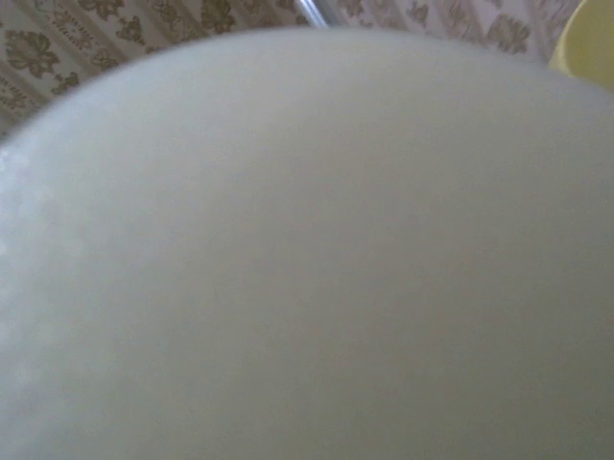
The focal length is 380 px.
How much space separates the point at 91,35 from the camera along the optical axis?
1.987 ft

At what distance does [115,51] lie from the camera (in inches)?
24.72

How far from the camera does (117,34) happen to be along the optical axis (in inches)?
24.55

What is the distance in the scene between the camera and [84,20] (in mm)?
596

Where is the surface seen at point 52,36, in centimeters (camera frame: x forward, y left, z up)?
(58.1, 40.4, 30.3)

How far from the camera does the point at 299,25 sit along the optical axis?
0.782 metres

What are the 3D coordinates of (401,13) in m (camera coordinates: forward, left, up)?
(0.668, -0.165, 0.389)

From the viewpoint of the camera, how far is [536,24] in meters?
0.523

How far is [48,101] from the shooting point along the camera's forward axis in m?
0.597

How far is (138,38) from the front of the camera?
0.641m

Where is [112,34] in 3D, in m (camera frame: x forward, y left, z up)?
(0.620, 0.330, 0.326)

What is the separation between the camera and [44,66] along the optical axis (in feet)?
1.921
